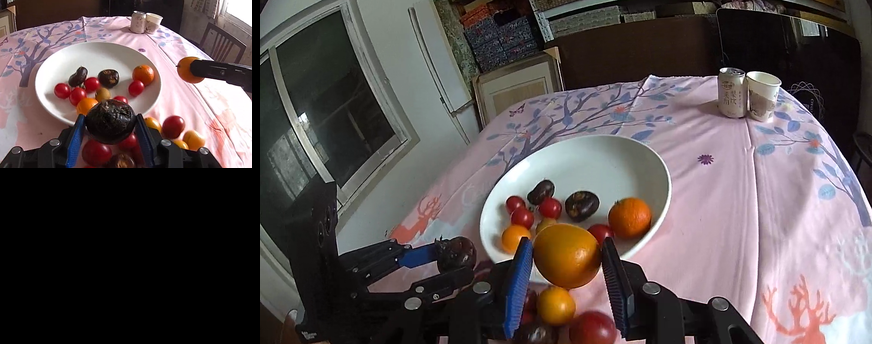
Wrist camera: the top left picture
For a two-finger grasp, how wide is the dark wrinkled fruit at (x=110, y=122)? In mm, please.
Probably around 42 millimetres.
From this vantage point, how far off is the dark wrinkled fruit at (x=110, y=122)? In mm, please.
Looks like 103 millimetres.
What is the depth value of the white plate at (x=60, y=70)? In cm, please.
I'd say 29.4 centimetres.
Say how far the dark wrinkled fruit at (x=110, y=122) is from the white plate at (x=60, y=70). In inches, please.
Just about 9.2 inches.
